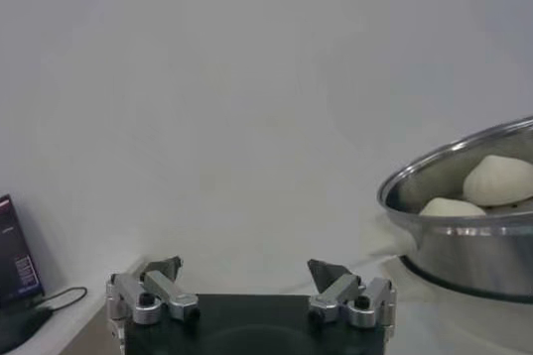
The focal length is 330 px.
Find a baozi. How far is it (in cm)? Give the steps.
Location: (503, 181)
Endpoints: (503, 157), (503, 204)
Size in pixels = 204 − 157 = 47 px
Real size ≈ 5.8 cm
Depth = focal length × real size / size in pixels = 330 × 5.8 / 47 = 40.7 cm
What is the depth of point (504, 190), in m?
0.39
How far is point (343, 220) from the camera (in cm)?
68.6
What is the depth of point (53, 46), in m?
0.72
